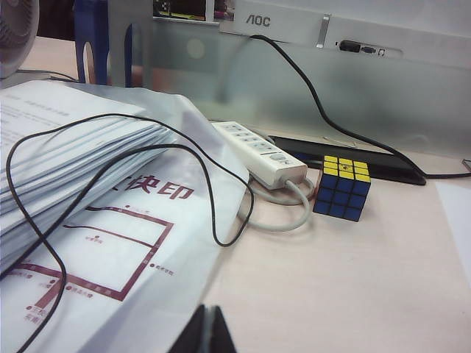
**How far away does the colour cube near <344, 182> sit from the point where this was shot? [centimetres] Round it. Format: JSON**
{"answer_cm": 40}

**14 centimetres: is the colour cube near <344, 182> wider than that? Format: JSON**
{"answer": false}

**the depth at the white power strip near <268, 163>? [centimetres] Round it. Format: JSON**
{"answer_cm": 44}

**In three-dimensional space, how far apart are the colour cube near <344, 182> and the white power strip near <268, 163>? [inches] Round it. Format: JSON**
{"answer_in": 4}

